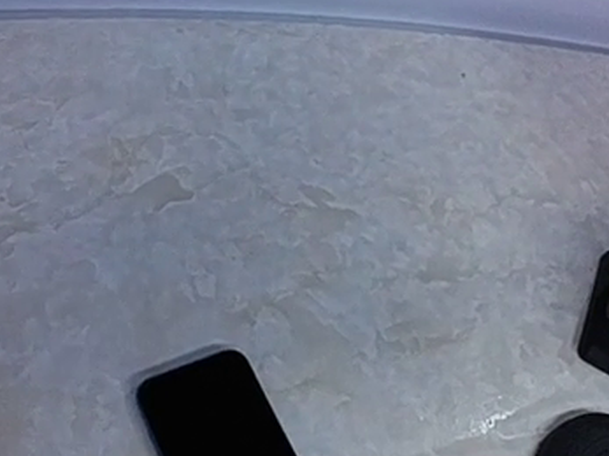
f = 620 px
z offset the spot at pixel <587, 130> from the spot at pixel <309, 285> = 16.8 cm
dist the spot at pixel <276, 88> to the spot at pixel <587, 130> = 32.2 cm
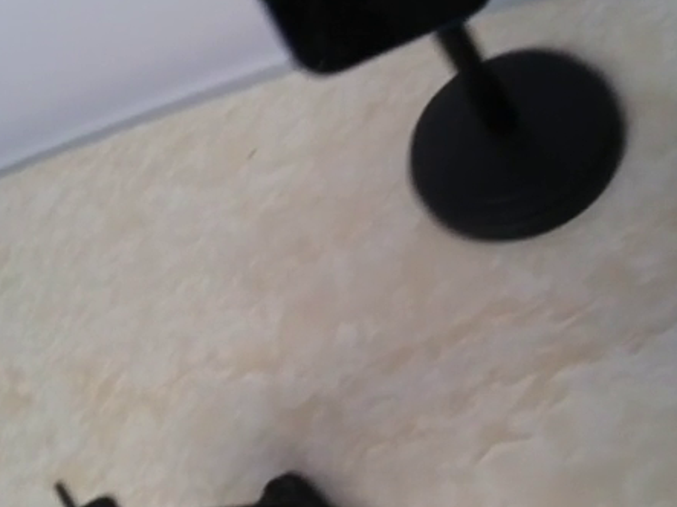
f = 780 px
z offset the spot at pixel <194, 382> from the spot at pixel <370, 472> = 8.0 cm
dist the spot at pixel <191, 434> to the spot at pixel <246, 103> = 23.5 cm
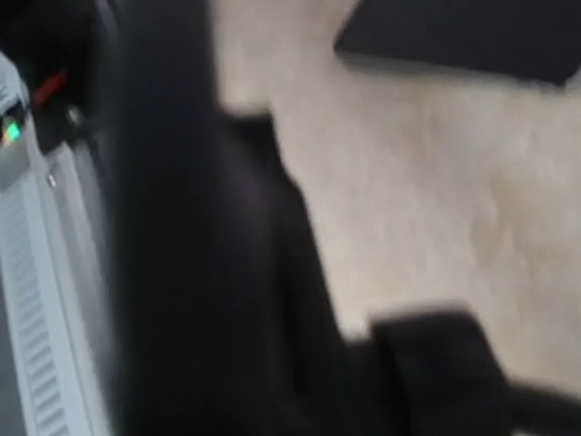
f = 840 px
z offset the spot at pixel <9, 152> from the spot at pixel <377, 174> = 17.6 cm
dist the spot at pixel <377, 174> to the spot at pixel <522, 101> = 7.7 cm
